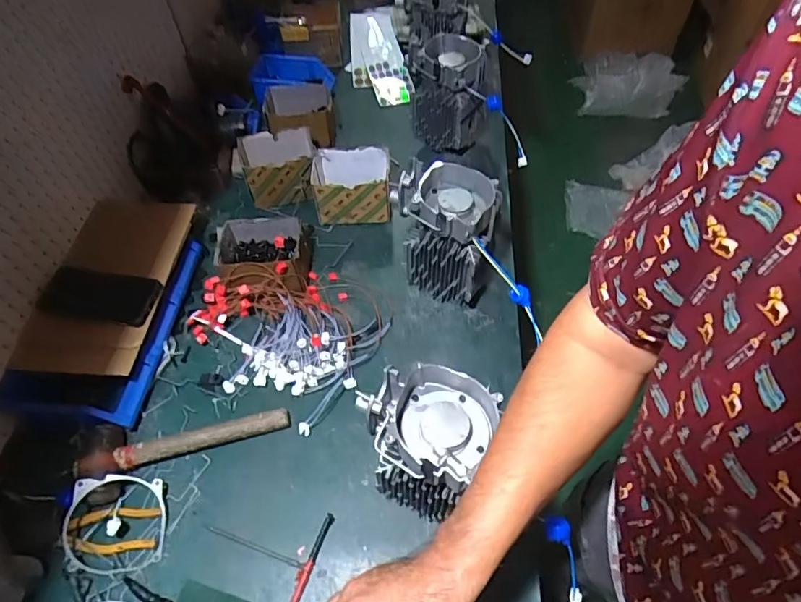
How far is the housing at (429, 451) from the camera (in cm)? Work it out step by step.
Opposite edges: (455, 370), (385, 497)
True size ≈ 17.3 cm
Apparent size = sqrt((455 - 385)^2 + (497 - 370)^2) = 145 px
Focal length ≈ 500 px
Depth = focal length * true size / apparent size = 500 * 17.3 / 145 = 59.7 cm
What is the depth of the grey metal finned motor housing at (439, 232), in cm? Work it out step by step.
Opposite edges: (446, 160), (446, 302)
True size ≈ 22.9 cm
Apparent size = 302 - 160 = 142 px
Depth = focal length * true size / apparent size = 500 * 22.9 / 142 = 80.6 cm
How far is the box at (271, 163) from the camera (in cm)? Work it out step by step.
Opposite edges: (267, 131), (267, 210)
True size ≈ 15.5 cm
Apparent size = 210 - 131 = 79 px
Depth = focal length * true size / apparent size = 500 * 15.5 / 79 = 98.1 cm
